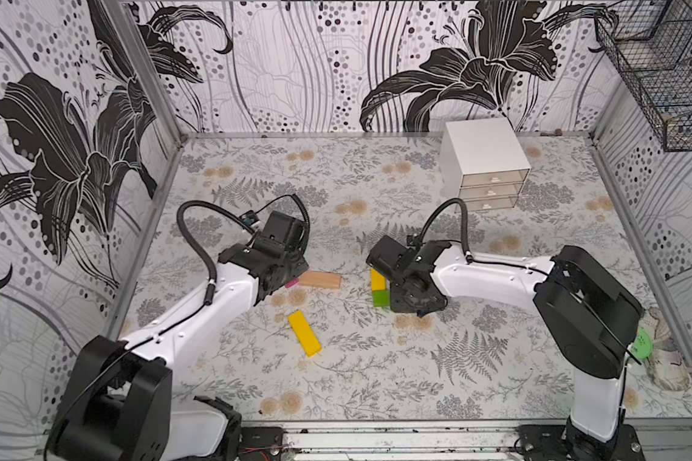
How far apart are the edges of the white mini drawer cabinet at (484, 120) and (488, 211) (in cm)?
21.5
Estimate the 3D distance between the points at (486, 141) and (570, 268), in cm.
51.6
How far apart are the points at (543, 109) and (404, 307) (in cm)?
71.5
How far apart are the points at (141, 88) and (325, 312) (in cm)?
71.0
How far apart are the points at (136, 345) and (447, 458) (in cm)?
56.3
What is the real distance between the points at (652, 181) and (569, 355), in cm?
72.3
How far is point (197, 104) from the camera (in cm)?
119.2
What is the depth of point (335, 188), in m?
1.126
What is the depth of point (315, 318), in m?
0.910
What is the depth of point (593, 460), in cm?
64.8
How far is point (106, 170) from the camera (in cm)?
95.2
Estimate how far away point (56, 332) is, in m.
0.810
